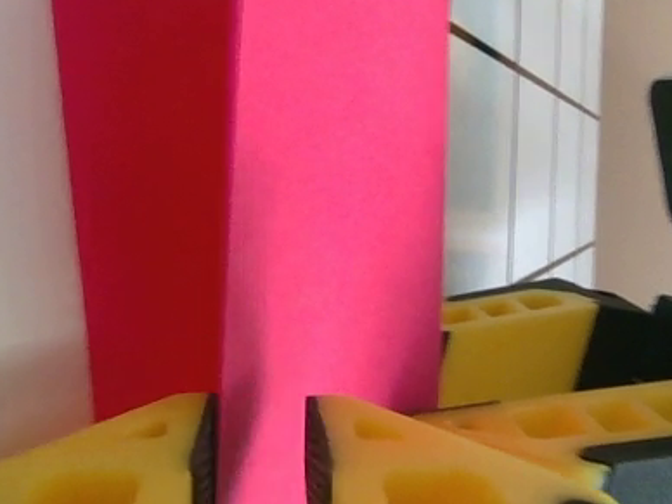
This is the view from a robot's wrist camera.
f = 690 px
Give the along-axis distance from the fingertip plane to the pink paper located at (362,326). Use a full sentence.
Depth-wise, along the approach, the pink paper located at (362,326) lies in front of the fingers by 3.1 cm.
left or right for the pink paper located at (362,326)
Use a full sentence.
With the gripper as reference, the pink paper located at (362,326) sits to the right.
